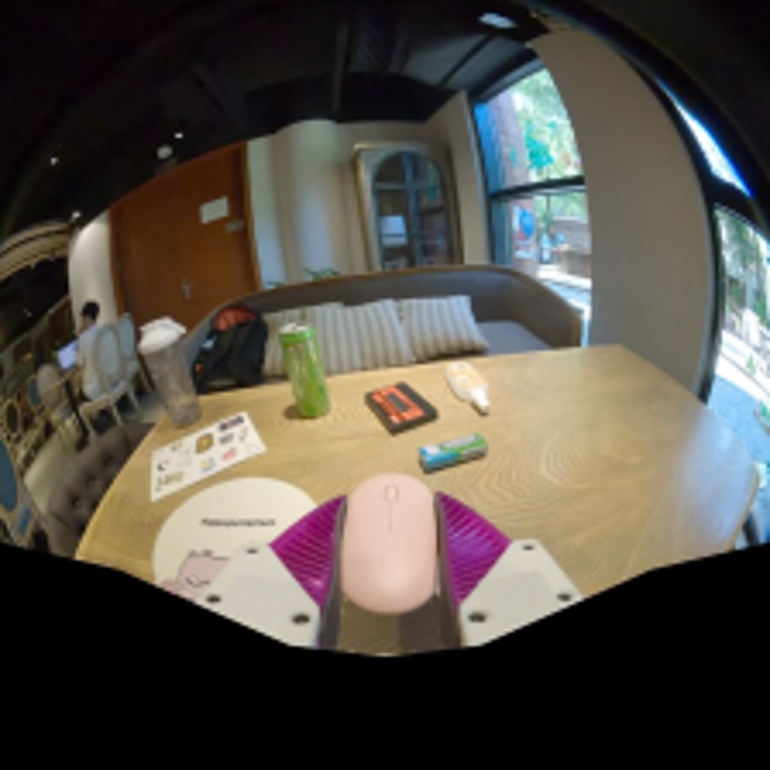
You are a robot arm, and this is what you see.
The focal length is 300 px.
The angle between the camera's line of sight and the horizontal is 27 deg.
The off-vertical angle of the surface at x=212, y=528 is 90 deg.
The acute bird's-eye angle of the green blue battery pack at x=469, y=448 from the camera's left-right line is 8 deg.
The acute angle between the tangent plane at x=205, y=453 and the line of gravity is 89 deg.
